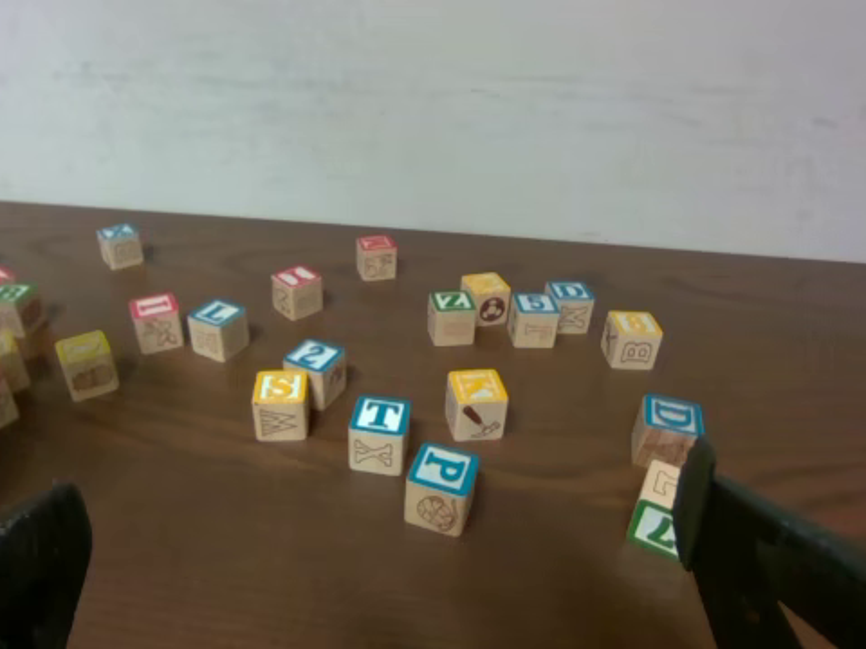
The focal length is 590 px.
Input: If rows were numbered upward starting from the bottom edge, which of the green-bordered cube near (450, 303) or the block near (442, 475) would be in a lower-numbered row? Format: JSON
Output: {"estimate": "the block"}
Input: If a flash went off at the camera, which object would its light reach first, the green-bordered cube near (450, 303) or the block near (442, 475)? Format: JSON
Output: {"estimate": "the block"}
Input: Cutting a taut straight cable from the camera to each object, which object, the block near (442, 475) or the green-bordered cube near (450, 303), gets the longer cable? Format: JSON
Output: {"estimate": "the green-bordered cube"}
